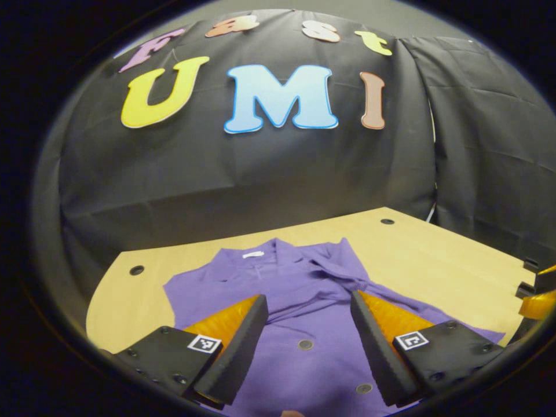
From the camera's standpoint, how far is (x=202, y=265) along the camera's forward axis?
46.9cm

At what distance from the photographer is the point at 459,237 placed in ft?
1.36

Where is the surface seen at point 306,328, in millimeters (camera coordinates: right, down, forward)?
(36, 210, 228)

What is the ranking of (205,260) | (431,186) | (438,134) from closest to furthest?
1. (205,260)
2. (438,134)
3. (431,186)

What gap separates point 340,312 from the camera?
252 millimetres

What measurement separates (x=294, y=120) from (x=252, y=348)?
660 millimetres

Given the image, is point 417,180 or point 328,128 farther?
point 417,180

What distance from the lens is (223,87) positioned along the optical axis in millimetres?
501

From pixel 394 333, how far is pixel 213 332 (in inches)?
4.14

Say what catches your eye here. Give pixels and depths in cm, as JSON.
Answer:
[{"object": "wooden table", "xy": [446, 260], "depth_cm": 32.9}, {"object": "purple buttoned garment", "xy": [295, 301], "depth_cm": 26.5}]

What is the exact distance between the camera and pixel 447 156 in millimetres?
541

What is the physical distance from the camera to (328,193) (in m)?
0.70

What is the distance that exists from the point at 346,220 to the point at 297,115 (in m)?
0.49

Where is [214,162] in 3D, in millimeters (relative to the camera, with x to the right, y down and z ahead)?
(-214, -170, 568)

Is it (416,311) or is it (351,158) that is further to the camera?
(351,158)

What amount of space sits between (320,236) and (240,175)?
0.35 metres

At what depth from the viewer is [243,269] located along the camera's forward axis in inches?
17.63

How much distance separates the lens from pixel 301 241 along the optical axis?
57.2 centimetres
